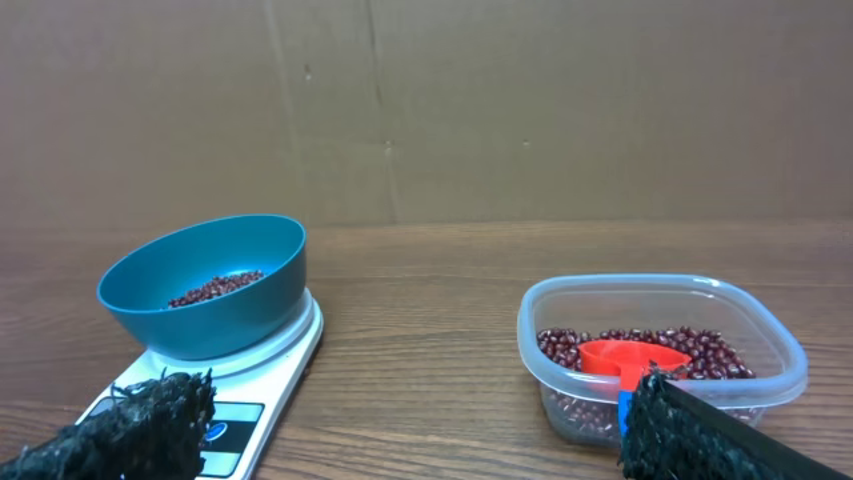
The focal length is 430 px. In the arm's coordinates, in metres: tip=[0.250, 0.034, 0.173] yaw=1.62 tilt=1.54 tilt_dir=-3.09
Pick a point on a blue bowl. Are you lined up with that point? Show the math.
Blue bowl: pixel (229, 246)
Where the gripper would land if it went straight down: below the picture
Offset right in the picture ≈ -0.215 m
Offset up in the picture ≈ 0.325 m
Picture right, in the arm's axes = (cos(yaw), sin(yaw)) = (cos(1.62), sin(1.62)) = (-0.049, 0.999)
Picture up, in the arm's axes = (-sin(yaw), cos(yaw)) = (-0.999, -0.049)
Move = offset right * picture right + offset up * picture up = -0.215 * (-0.049, 0.999) + 0.325 * (-0.999, -0.049) = (-0.314, -0.231) m
Goal = tip + move = (0.250, 0.034) + (-0.314, -0.231) = (-0.064, -0.197) m
Distance to move = sqrt((-0.314)^2 + (-0.231)^2) = 0.390 m
Lined up (within 0.02 m)? 0.390 >= 0.02, so no
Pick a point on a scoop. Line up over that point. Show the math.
Scoop: pixel (620, 359)
Where the gripper would land if it went straight down: below the picture
Offset right in the picture ≈ 0.112 m
Offset up in the picture ≈ 0.144 m
Picture right, in the arm's axes = (cos(yaw), sin(yaw)) = (cos(1.62), sin(1.62)) = (-0.049, 0.999)
Picture up, in the arm's axes = (-sin(yaw), cos(yaw)) = (-0.999, -0.049)
Move = offset right * picture right + offset up * picture up = 0.112 * (-0.049, 0.999) + 0.144 * (-0.999, -0.049) = (-0.149, 0.105) m
Goal = tip + move = (0.250, 0.034) + (-0.149, 0.105) = (0.101, 0.139) m
Distance to move = sqrt((-0.149)^2 + 0.105^2) = 0.182 m
Lined up already (within 0.02 m)? 0.182 >= 0.02, so no
